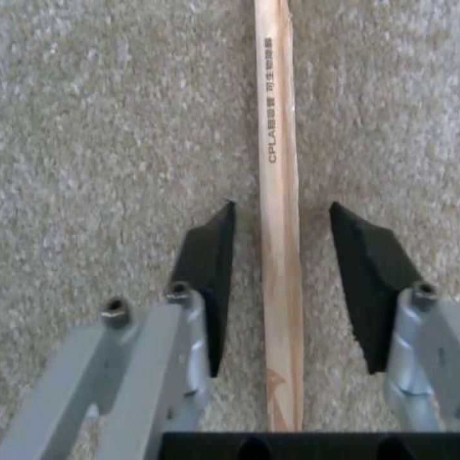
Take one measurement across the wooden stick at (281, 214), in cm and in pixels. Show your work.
Physical span ≈ 1.5 cm
Opposite edges: (260, 216), (298, 214)
Span in pixels = √((298 - 260)² + (216 - 214)²) = 38 px
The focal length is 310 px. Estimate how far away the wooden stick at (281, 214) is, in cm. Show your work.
Distance = focal length × physical span / span in pixels = 310 × 1.5 / 38 = 12.2 cm
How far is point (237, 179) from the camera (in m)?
0.133
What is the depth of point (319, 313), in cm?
13.5
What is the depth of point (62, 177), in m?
0.128
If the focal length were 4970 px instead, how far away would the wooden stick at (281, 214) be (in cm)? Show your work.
Distance = focal length × physical span / span in pixels = 4970 × 1.5 / 38 = 196.2 cm
